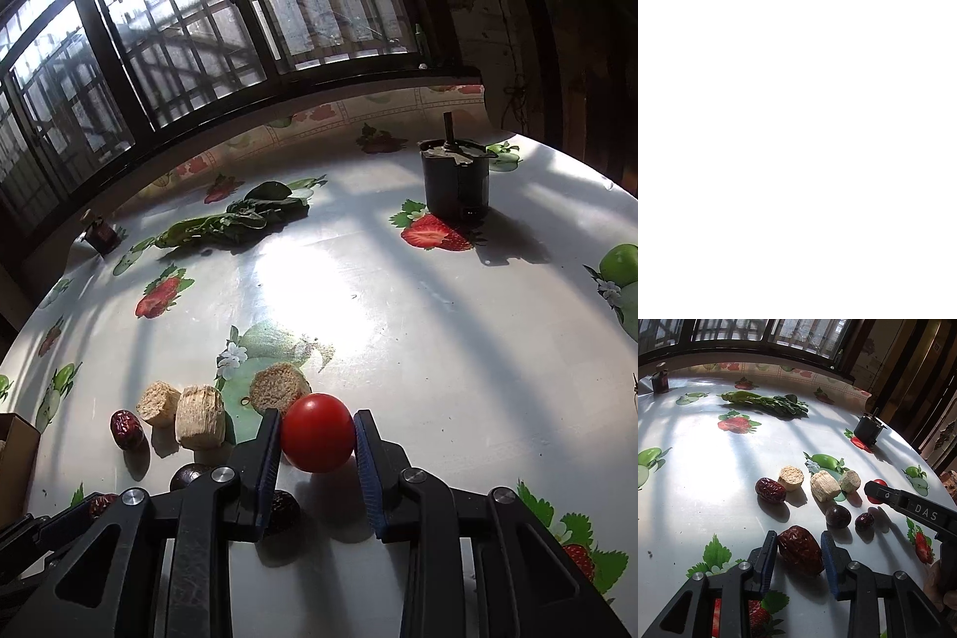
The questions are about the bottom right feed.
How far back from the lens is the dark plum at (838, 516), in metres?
About 0.151 m

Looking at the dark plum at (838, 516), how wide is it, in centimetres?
About 2.8 cm

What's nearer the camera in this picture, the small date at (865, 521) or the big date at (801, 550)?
The big date

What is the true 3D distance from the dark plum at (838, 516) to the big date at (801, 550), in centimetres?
About 5.7 cm

